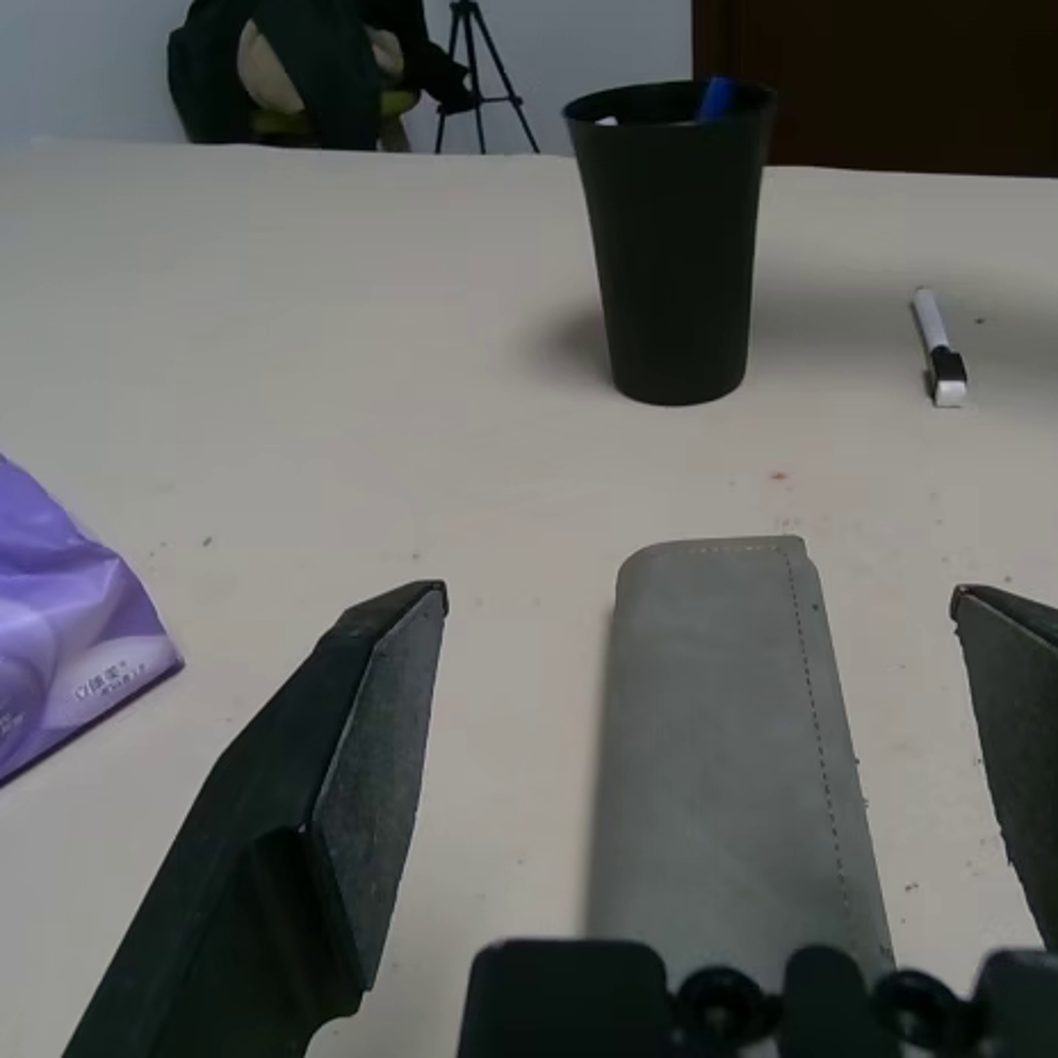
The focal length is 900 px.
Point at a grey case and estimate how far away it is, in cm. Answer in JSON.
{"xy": [733, 842], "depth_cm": 18.0}
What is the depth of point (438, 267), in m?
0.543
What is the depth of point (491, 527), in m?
0.321
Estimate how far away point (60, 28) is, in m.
1.336
